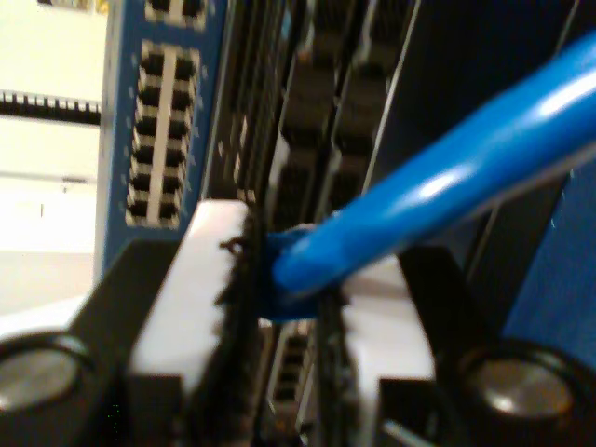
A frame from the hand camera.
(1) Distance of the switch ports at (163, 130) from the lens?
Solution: roughly 27.4 centimeters
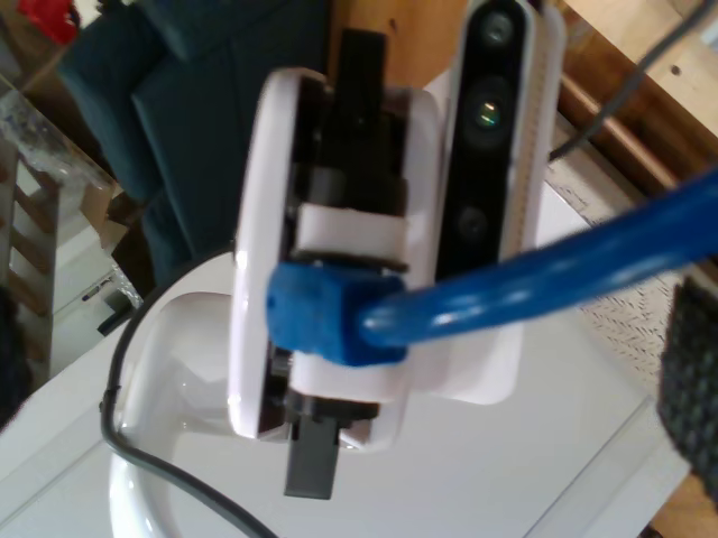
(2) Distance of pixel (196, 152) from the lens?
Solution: roughly 255.9 centimeters
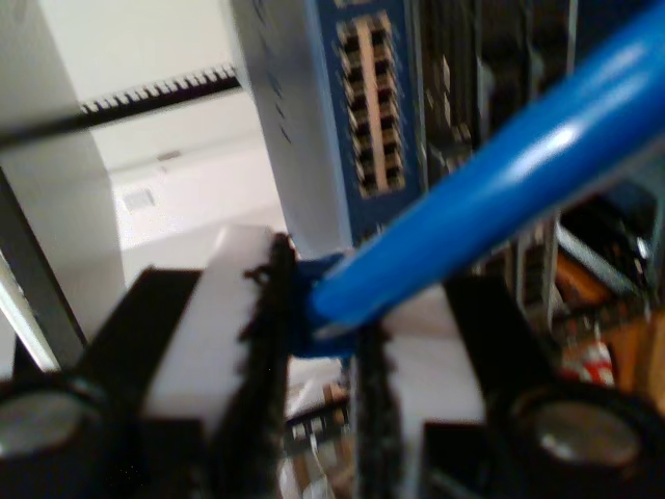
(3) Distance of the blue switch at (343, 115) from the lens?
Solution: roughly 30.3 centimeters
